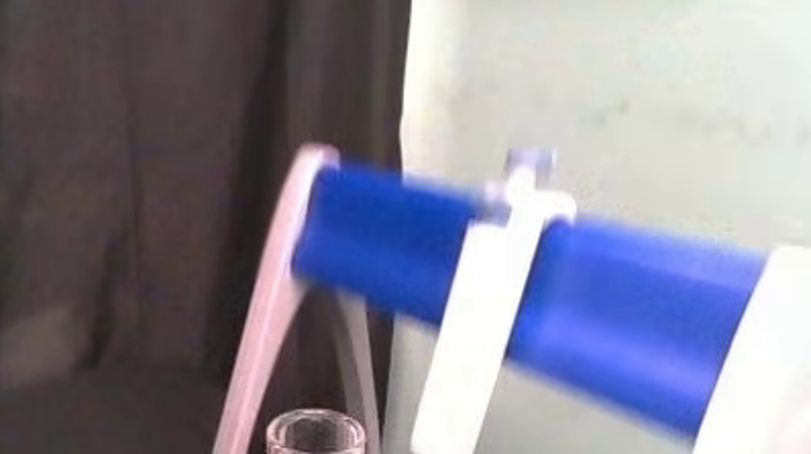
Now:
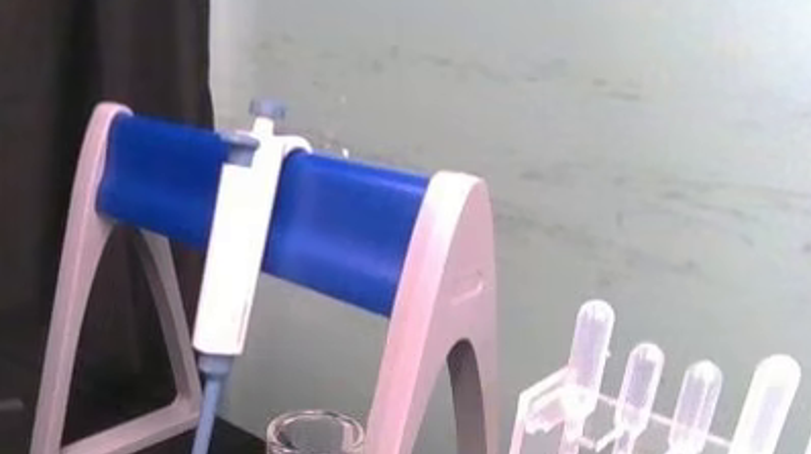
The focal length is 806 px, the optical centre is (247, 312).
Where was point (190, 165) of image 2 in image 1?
[417, 224]
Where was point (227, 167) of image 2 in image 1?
[475, 227]
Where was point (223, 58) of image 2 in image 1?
[416, 107]
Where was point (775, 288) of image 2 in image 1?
out of view
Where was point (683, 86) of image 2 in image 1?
out of view
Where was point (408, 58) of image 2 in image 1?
[642, 111]
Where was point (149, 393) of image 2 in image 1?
out of view
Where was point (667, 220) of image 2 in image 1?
out of view
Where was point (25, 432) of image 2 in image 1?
out of view
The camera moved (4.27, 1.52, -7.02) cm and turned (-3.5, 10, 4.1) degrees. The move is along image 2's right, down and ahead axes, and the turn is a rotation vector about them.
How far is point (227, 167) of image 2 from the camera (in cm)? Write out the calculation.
Match in image 1: (475, 227)
Lens distortion: small
With the camera's turn undone = (475, 227) rotated by (3.5, -10, -4.1) degrees = (322, 170)
Parallax in x = 322 - 227 = 95 px
Pixels from centre = 322 - 247 = 75 px
Depth = (focal length · move right - pixels from centre · move ahead) / parallax = (806 · 4.27 - 75 · (-7.02)) / 95 = (3441.62 - (-526.5)) / 95 = 3968.12 / 95 = 41.8 cm
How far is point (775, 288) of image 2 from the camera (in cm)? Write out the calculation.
Match in image 1: out of view, so can't triangulate
Estimated depth ≈ 64.1 cm
